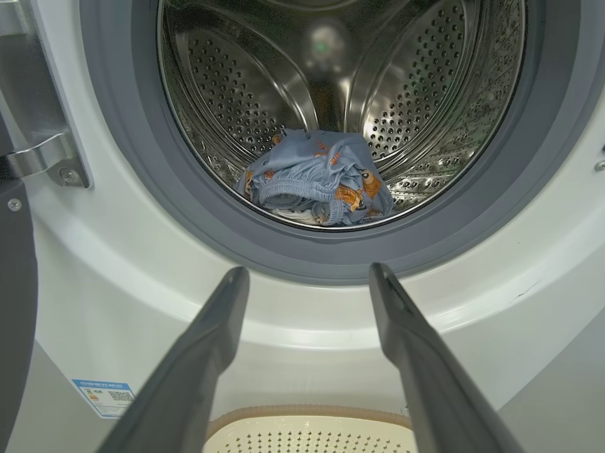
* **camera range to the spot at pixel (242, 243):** 9.8 in
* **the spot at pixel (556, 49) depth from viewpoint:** 6.7 in
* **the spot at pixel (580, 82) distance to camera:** 6.6 in
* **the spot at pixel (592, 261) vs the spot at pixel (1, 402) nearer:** the spot at pixel (1, 402)
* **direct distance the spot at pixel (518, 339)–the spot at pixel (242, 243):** 11.8 in
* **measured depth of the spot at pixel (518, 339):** 12.2 in
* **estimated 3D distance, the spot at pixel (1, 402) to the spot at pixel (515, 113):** 14.9 in
